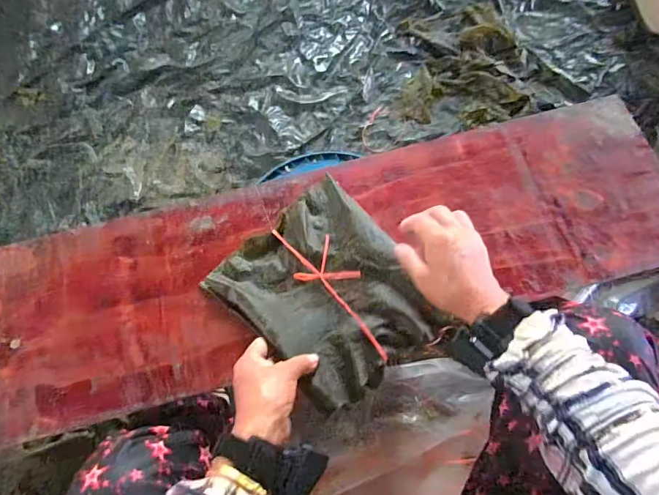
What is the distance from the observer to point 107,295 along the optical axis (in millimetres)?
526

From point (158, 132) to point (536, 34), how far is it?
3.484ft

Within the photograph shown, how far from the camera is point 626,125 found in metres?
0.607

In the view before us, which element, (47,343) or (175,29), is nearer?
(47,343)

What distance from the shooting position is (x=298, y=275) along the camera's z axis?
1.689 ft

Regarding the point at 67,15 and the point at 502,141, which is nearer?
the point at 502,141

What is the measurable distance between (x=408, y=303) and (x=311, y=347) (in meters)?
0.128

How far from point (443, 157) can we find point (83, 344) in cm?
53.2

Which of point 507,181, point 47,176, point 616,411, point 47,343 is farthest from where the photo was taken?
point 47,176

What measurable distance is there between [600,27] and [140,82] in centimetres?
127.1

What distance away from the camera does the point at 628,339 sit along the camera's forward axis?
0.448 meters

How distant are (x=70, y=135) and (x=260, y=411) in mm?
999

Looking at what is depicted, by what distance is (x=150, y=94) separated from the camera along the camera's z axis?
108.7 cm

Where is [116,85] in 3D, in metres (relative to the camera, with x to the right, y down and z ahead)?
(-0.570, -0.433, 1.098)

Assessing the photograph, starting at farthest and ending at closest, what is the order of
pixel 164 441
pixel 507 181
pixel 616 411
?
pixel 507 181 > pixel 164 441 > pixel 616 411

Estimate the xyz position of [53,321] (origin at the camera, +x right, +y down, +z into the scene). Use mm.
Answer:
(-351, 94, 519)

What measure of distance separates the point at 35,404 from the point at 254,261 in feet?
1.016

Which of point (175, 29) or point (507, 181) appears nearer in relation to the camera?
point (507, 181)

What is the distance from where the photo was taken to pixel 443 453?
82.9cm

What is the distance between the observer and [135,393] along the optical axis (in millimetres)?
490

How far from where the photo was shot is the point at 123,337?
1.678 ft

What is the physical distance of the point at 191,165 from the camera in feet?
3.353

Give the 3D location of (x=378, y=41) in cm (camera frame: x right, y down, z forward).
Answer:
(13.4, -56.8, 115.1)
